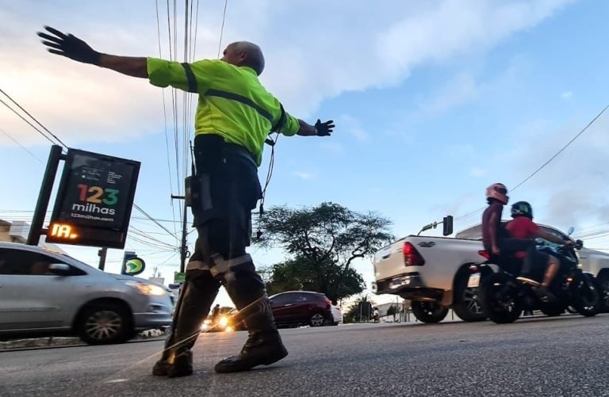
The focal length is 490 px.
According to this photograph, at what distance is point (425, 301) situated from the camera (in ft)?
25.3

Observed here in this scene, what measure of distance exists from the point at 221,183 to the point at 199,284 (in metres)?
0.54

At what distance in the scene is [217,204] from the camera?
2.45m

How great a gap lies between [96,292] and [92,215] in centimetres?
862

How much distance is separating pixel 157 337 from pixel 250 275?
898 cm

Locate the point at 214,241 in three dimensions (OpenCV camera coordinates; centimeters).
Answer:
(-44, 21, 242)

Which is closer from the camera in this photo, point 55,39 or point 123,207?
point 55,39

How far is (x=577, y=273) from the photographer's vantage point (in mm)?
6789

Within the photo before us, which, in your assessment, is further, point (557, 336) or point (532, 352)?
point (557, 336)

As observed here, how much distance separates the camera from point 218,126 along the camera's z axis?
8.51 ft

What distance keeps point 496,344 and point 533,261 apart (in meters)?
3.28

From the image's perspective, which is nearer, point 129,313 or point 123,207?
point 129,313

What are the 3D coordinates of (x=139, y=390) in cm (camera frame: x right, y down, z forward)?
(-68, 79, 203)

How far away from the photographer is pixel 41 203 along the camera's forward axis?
13.5 meters

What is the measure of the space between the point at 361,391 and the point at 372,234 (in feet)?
117

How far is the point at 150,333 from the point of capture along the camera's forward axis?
35.3 feet

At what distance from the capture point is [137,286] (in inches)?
306

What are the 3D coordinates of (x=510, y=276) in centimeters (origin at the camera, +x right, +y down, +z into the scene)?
(262, 100, 629)

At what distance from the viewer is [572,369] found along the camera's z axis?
6.80ft

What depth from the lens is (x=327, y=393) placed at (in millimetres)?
1778

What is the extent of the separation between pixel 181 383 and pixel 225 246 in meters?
0.65

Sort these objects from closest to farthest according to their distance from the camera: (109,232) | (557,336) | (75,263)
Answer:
(557,336) < (75,263) < (109,232)

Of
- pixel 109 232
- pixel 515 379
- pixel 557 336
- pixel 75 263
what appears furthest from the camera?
pixel 109 232
